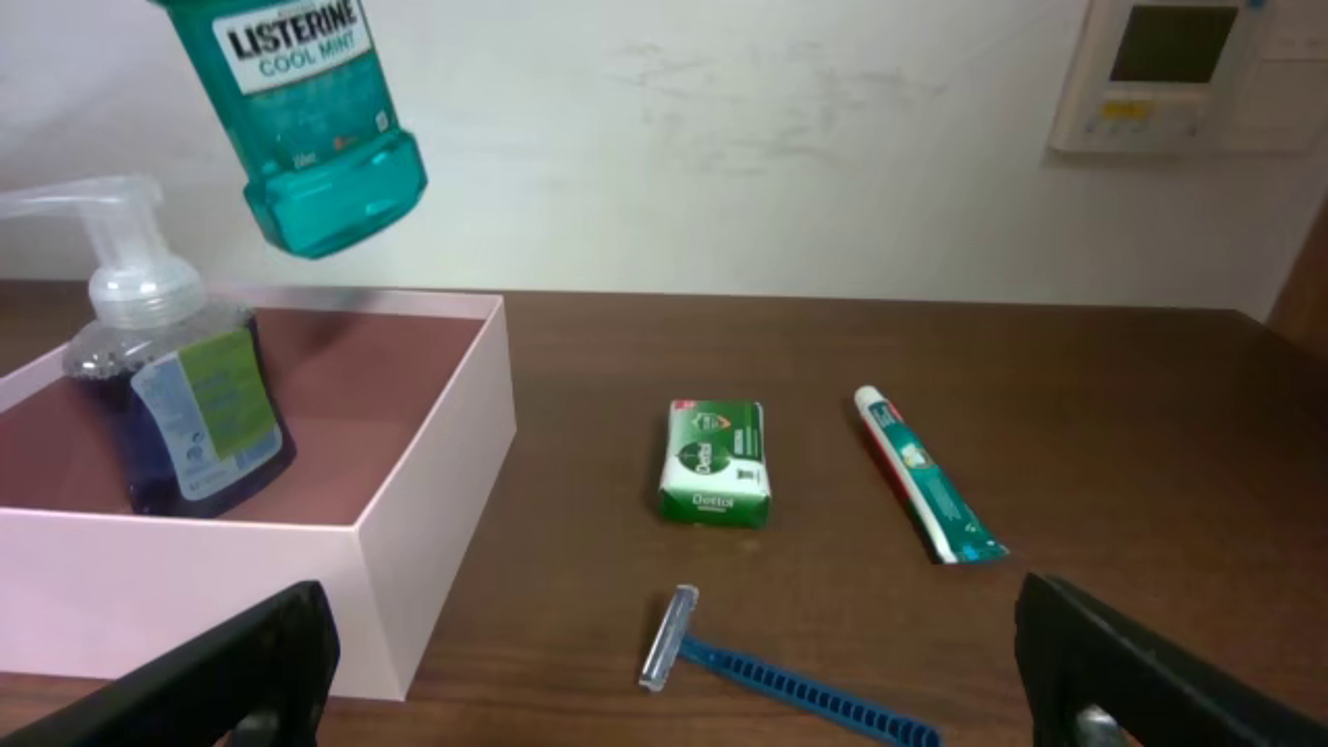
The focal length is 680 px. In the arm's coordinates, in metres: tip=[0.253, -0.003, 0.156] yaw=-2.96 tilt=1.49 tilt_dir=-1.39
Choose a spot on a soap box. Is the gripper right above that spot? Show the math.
Soap box: pixel (712, 480)
Going straight down, the gripper lands: below the image
Gap right in the image ≈ 0.030 m
Gap up in the image ≈ 0.209 m
Image right, in the arm's axes = (cos(yaw), sin(yaw)) = (cos(-2.96), sin(-2.96)) = (-0.984, -0.181)
Image up, in the arm's axes = (-sin(yaw), cos(yaw)) = (0.181, -0.984)
Move = gap right · image right + gap up · image up = 0.030 · (-0.984, -0.181) + 0.209 · (0.181, -0.984) = (0.008, -0.211) m
Target = tip + move = (0.253, -0.003) + (0.008, -0.211) = (0.261, -0.214) m
Length of the move = √(0.008² + (-0.211)²) = 0.211 m
Lined up (within 0.02 m)? 0.211 ≥ 0.02, so no
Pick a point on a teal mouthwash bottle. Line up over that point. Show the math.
Teal mouthwash bottle: pixel (283, 54)
Going straight down, the gripper lands: below the image
Gap right in the image ≈ -0.135 m
Gap up in the image ≈ 0.193 m
Image right, in the arm's axes = (cos(yaw), sin(yaw)) = (cos(-2.96), sin(-2.96)) = (-0.984, -0.181)
Image up, in the arm's axes = (-sin(yaw), cos(yaw)) = (0.181, -0.984)
Move = gap right · image right + gap up · image up = -0.135 · (-0.984, -0.181) + 0.193 · (0.181, -0.984) = (0.168, -0.165) m
Target = tip + move = (0.253, -0.003) + (0.168, -0.165) = (0.421, -0.168) m
Length of the move = √(0.168² + (-0.165)²) = 0.235 m
Already lined up (within 0.02 m)? 0.235 ≥ 0.02, so no
